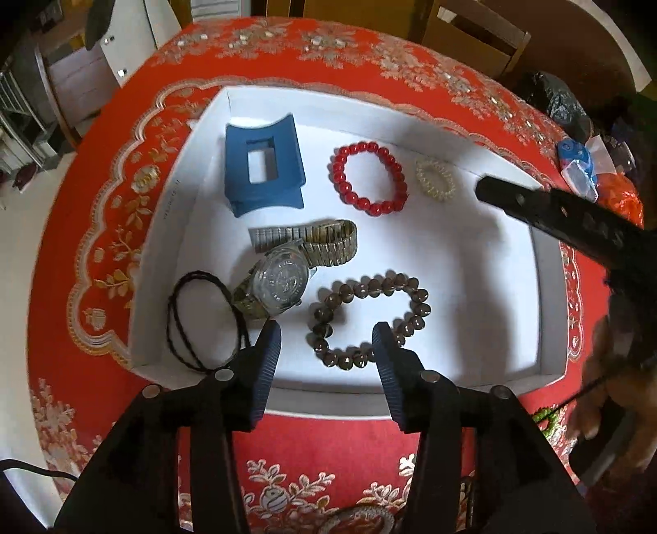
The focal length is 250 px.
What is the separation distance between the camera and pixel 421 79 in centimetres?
25.6

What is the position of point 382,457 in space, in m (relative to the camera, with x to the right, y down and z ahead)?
(0.039, 0.129, 0.135)

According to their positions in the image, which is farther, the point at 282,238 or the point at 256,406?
the point at 282,238

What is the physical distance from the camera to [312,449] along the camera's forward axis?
0.427 feet

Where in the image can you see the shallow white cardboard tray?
(550, 312)

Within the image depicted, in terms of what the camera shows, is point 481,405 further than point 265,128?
No

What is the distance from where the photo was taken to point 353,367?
0.147 meters

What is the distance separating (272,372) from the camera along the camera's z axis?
10.0 centimetres

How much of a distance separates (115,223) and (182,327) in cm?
10.3

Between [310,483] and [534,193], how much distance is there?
8.68 inches

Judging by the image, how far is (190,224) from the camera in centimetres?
15.1

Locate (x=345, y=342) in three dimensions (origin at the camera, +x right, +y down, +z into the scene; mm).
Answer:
(13, 45, 150)

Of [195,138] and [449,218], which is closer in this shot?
[195,138]

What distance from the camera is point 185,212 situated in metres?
0.147

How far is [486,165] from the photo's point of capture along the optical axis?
0.200 meters

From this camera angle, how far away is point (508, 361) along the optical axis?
0.168 m

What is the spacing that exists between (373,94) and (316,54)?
105 mm

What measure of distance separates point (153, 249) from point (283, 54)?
276 millimetres

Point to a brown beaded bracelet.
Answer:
(370, 321)
